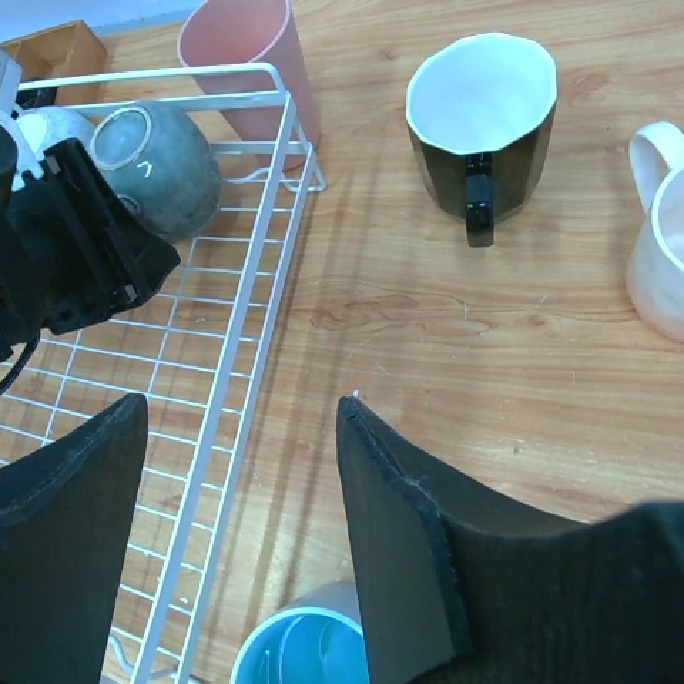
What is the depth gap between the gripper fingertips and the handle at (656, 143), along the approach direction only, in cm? 19.9
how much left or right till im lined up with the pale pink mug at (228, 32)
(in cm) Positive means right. -2.1
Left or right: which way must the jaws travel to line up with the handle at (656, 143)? right
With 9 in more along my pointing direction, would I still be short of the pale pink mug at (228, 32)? Yes.
